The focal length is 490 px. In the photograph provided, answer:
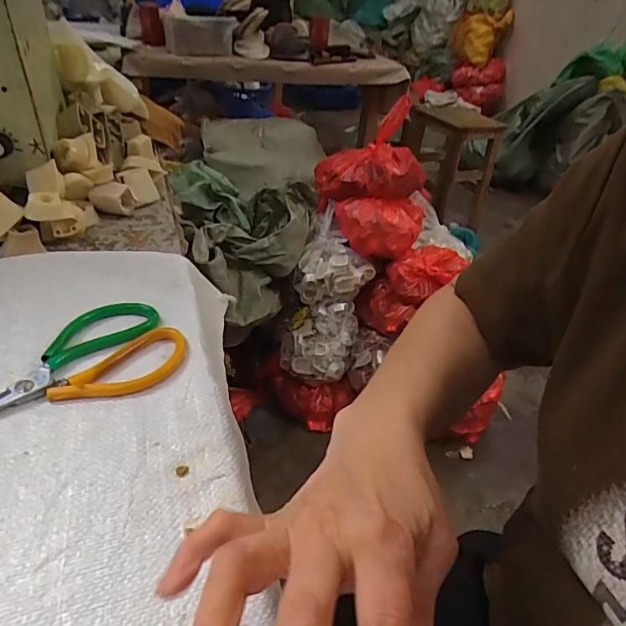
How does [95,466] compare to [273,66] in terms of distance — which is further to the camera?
[273,66]

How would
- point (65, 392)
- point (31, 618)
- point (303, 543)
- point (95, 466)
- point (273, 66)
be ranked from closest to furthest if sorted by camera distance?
point (303, 543), point (31, 618), point (95, 466), point (65, 392), point (273, 66)

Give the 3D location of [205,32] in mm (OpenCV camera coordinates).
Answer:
(-300, -780, 1366)

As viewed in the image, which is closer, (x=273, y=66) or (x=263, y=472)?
(x=263, y=472)

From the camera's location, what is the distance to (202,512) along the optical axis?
30.7 centimetres

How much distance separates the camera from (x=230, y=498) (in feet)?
1.037

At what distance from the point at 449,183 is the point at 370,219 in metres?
1.117

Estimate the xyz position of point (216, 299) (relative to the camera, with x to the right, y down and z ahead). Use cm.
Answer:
(-11.1, -1.6, 56.2)

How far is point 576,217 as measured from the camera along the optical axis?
10.25 inches

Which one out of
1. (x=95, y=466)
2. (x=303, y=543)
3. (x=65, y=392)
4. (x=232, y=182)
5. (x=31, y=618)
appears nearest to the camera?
(x=303, y=543)

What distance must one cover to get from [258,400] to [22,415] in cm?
96.0

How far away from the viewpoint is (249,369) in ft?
4.529

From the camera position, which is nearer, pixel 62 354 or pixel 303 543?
pixel 303 543

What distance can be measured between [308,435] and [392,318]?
366 mm

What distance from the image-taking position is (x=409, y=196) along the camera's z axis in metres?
1.268

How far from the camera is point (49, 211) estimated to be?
51.4 cm

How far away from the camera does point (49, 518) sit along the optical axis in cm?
29.8

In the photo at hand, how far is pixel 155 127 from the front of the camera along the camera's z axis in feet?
2.609

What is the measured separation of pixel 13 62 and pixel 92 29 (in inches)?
38.73

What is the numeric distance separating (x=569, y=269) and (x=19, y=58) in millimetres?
538

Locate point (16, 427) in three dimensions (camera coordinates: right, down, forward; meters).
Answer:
(-0.209, 0.081, 0.346)

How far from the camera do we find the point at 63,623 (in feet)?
0.832

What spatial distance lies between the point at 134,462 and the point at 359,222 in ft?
3.160
